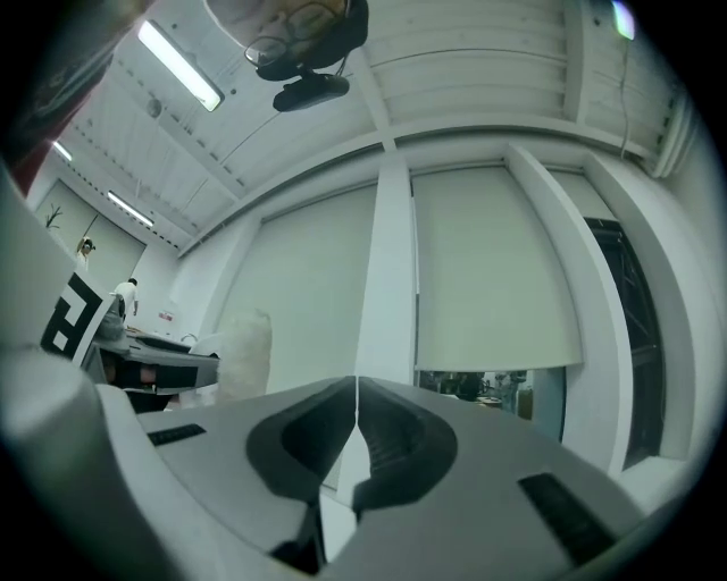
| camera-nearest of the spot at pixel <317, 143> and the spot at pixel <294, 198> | the spot at pixel <317, 143> |
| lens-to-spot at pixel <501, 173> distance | 36.5 inches |
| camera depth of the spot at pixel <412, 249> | 29.9 inches |
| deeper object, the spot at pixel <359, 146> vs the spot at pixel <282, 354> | the spot at pixel <359, 146> |
